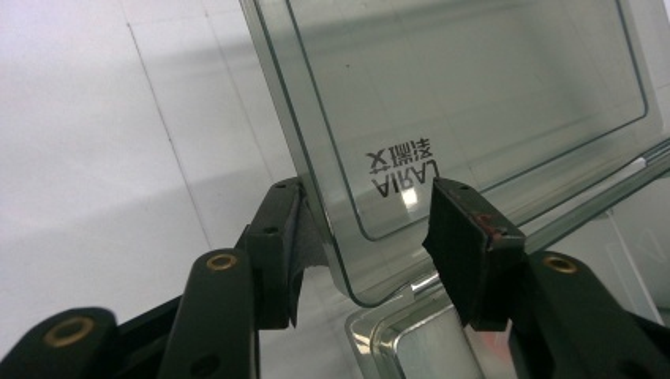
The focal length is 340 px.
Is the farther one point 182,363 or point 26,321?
point 26,321

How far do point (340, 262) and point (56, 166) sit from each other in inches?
4.06

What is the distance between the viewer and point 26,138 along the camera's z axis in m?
0.11

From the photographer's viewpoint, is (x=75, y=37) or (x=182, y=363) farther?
(x=75, y=37)

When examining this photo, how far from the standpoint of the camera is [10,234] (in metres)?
0.11

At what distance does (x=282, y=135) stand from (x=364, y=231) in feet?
0.17

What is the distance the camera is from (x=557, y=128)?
186 millimetres

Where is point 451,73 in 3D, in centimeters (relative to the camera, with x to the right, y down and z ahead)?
(5.9, -5.9, 17.4)

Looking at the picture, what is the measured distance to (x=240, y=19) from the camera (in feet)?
0.49

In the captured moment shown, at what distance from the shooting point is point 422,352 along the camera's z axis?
0.13m

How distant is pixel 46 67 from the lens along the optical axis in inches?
4.78

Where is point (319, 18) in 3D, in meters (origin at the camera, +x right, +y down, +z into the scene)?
(-0.007, -0.080, 0.159)

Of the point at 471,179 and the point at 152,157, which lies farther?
the point at 471,179

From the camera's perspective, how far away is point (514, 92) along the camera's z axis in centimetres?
18.4

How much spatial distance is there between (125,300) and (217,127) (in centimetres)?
6.9

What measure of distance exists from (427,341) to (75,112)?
0.513 ft

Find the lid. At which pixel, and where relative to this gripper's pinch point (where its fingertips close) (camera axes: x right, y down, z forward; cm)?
(474, 95), offset (6.2, -5.6, 6.2)

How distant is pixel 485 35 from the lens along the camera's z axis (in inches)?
7.40
